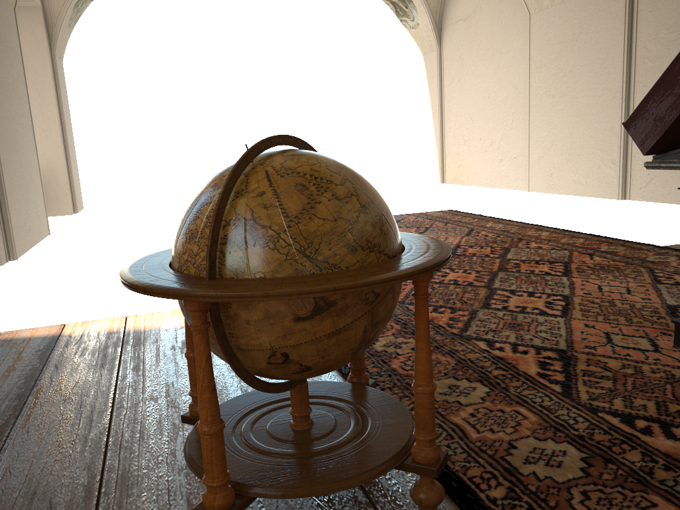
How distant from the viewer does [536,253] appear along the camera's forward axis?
6925 millimetres

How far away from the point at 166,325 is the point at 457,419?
2.90 meters

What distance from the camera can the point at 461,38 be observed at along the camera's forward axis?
17.3 metres

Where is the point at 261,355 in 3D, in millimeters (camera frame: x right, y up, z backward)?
(-271, -308, -2043)

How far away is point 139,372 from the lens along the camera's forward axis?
3896mm

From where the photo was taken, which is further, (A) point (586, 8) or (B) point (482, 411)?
(A) point (586, 8)

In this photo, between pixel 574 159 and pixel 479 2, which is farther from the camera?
pixel 479 2

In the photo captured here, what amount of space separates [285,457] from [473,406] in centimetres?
121

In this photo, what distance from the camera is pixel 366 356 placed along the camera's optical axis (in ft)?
12.6

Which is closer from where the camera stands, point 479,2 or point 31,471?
point 31,471

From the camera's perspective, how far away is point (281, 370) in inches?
83.1

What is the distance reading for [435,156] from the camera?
63.8ft

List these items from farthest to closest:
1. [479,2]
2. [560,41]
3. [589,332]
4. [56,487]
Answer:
[479,2] > [560,41] > [589,332] > [56,487]

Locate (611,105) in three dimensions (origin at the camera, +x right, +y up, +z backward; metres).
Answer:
(5.47, 3.26, -11.88)

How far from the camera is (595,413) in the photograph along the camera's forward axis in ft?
9.52

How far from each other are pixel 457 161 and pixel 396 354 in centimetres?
1527

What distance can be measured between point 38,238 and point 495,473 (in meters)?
10.2

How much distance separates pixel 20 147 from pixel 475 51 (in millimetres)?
12081

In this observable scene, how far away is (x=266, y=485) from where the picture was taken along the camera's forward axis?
81.0 inches

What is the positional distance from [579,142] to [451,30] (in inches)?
269

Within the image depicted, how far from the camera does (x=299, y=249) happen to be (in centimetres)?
191

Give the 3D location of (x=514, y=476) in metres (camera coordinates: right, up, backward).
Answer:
(0.71, -0.86, -2.40)

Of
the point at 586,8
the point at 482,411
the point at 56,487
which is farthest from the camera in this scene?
the point at 586,8
